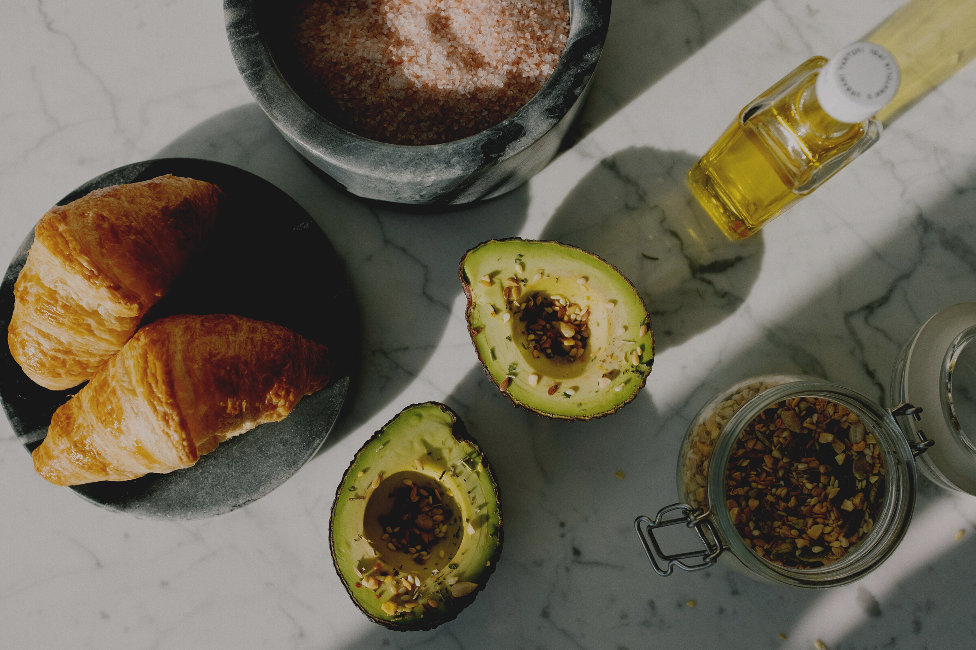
The real width of the glass jar with clip lid at (793, 482) is roughly 9.5 cm.
The width across the metal wire bail clasp at (678, 557) works out to 3.1 cm.
From the image, the width of the white bottle cap is estimated at 3.0 cm.
The longest visible dimension of the glass jar with clip lid at (793, 482) is 13.4 cm.
Of the white bottle cap and the glass jar with clip lid at (793, 482), the lower depth value goes to the white bottle cap.
